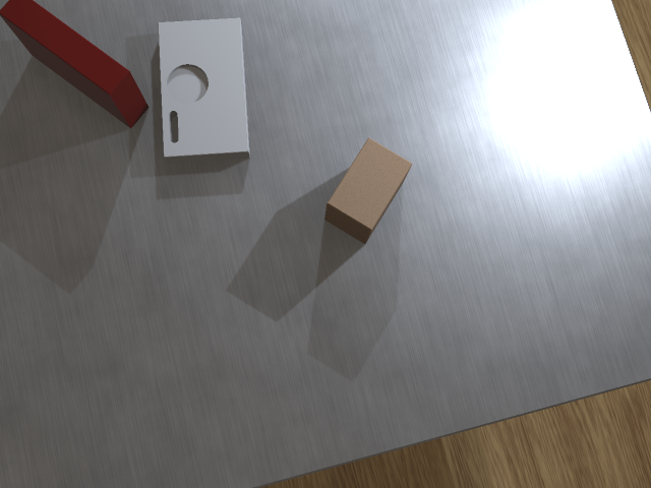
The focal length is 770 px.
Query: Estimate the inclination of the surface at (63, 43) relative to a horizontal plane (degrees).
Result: 0 degrees
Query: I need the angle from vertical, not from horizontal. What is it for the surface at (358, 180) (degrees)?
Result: 90 degrees
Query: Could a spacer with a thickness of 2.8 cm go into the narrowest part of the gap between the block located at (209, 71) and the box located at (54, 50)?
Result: no
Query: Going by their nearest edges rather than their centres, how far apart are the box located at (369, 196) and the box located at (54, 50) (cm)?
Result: 20.3 cm
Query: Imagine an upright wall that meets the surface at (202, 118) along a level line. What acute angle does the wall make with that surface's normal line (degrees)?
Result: 0 degrees
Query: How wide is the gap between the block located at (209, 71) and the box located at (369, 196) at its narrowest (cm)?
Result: 9.3 cm
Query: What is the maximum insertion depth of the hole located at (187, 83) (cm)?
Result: 0.5 cm
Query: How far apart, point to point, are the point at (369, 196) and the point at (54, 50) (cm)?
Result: 30.0 cm
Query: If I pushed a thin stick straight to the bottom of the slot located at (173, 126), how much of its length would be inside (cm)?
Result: 1.6 cm
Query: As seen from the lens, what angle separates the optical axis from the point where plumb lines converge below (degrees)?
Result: 11 degrees
